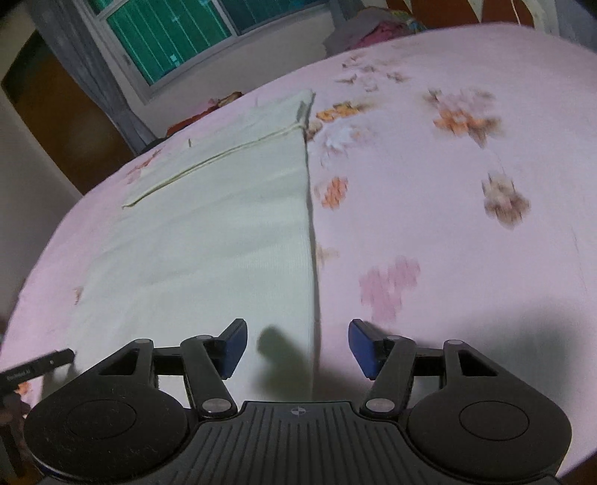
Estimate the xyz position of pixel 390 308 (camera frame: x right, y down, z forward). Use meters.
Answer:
(0.052, 0.029, 0.150)

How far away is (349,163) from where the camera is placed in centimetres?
25.0

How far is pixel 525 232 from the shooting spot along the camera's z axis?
0.445 feet

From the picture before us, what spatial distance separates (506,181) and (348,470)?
8.59 inches

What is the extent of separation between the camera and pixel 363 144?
262 millimetres

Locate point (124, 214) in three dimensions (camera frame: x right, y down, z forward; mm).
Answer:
(-323, -81, 438)

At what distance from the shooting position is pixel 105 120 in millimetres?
1651

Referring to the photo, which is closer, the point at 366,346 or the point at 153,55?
the point at 366,346

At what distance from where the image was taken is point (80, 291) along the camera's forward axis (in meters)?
0.34

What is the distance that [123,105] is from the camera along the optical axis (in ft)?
5.16

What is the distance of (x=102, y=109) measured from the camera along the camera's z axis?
1501 mm

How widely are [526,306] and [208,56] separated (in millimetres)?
2211

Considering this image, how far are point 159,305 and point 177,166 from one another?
0.33 meters

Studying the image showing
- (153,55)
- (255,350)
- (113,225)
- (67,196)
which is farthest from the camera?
(67,196)

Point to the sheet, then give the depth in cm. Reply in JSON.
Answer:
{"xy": [447, 223], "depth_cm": 16.7}

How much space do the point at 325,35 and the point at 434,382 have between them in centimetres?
214.6

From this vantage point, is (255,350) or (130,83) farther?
(130,83)

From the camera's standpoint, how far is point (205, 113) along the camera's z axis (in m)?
1.44
